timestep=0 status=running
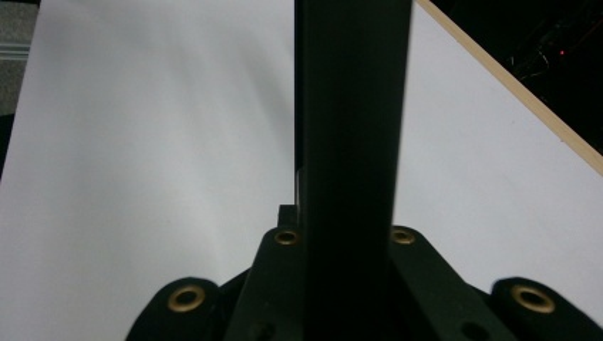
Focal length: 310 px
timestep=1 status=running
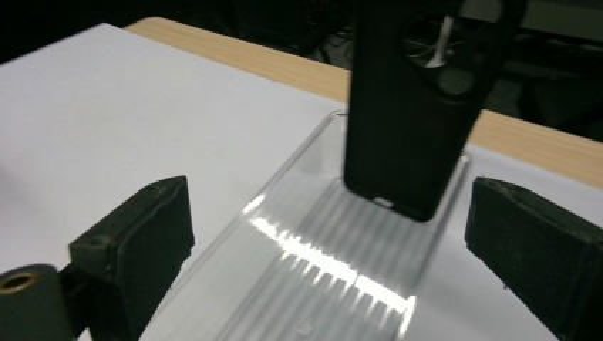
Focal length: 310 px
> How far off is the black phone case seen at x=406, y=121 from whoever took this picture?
197 millimeters
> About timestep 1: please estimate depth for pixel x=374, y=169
236 millimeters
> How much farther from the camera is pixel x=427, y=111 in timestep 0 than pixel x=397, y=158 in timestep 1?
97 millimeters
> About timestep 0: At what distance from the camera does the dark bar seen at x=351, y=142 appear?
42 millimeters
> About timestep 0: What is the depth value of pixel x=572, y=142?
399 millimeters
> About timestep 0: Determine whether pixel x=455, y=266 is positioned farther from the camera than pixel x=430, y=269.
yes
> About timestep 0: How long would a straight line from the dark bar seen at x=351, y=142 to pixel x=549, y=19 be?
1830 millimeters
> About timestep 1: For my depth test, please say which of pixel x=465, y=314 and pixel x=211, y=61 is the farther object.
pixel x=211, y=61
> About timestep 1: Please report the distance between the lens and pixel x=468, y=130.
178 millimeters
